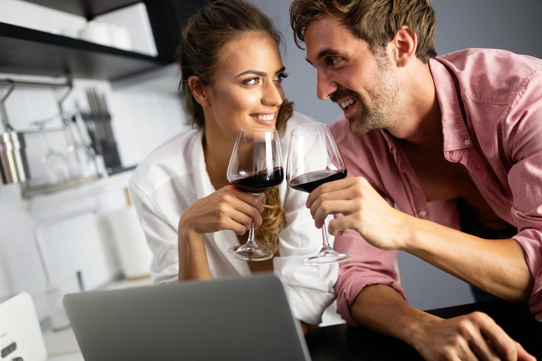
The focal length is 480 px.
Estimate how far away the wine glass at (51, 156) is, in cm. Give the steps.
Edge pixels: (45, 121), (53, 184)
Physical size ≈ 27.7 cm
Apparent size = √((53 − 45)² + (184 − 121)²) = 64 px
Distance from the camera = focal length × physical size / apparent size = 480 × 27.7 / 64 = 207.8 cm
